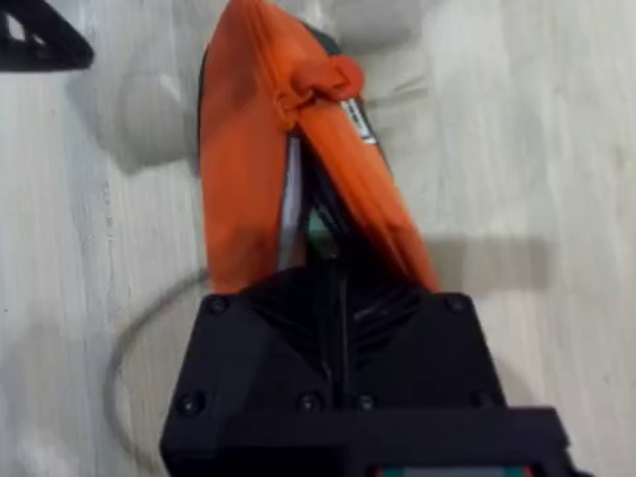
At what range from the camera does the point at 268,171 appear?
0.669 ft

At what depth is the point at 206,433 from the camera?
104 mm

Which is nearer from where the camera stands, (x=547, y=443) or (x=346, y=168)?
(x=547, y=443)

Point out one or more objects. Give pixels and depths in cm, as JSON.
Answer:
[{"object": "bag", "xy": [288, 172], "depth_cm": 19.8}]

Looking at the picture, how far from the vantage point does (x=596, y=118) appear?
26.3cm

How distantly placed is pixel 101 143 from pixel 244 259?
12.6 cm

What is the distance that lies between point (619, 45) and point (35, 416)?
1.266 feet

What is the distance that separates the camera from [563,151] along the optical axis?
0.264m

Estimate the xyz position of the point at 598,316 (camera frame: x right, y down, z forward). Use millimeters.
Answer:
(153, 43, 261)

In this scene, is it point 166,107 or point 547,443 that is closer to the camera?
point 547,443

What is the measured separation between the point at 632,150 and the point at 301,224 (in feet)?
0.642

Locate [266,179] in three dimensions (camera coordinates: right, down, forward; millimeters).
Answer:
(-21, -25, 205)

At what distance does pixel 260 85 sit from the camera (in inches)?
8.11

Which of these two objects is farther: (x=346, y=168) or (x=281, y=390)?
(x=346, y=168)

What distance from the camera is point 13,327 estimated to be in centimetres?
27.7

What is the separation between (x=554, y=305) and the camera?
0.861ft

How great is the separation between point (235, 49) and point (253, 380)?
0.159 metres

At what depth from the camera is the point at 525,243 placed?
264 mm
